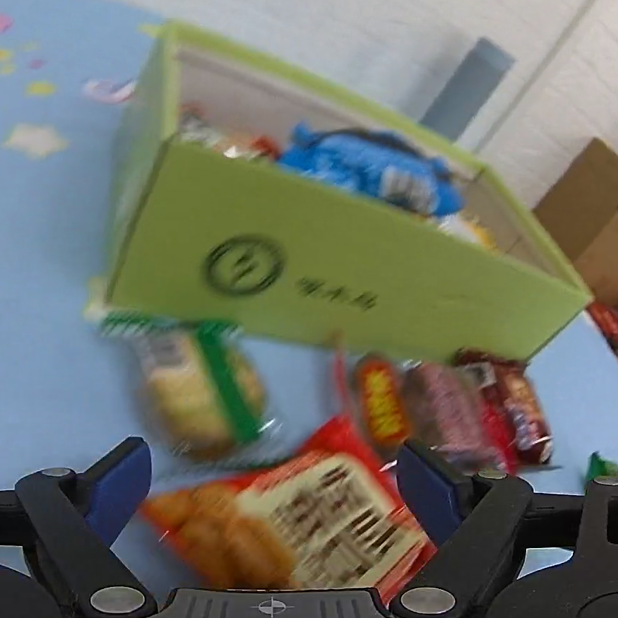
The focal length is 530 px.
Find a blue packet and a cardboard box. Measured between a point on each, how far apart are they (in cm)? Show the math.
Blue packet: pixel (374, 164), depth ≈ 26.4 cm
Cardboard box: pixel (607, 220), depth ≈ 79.5 cm
Difference in the image plane ≈ 54.3 cm
Depth difference = 79.5 - 26.4 = 53.1 cm
Straight-line distance = √(difference in the image plane² + depth difference²) = √(54.3² + 53.1²) = 75.9 cm
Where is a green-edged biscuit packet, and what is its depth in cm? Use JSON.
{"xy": [205, 390], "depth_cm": 20.1}
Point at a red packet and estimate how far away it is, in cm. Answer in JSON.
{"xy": [304, 531], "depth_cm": 16.6}
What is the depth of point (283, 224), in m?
0.214
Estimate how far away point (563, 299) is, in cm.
29.5
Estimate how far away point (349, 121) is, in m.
0.353
